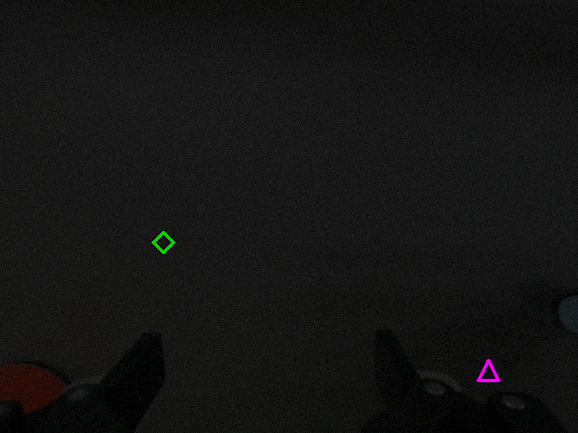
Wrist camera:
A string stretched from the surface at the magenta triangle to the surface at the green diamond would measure 60.2cm.
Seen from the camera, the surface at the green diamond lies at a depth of 59.6cm.
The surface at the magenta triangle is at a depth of 62.6cm.
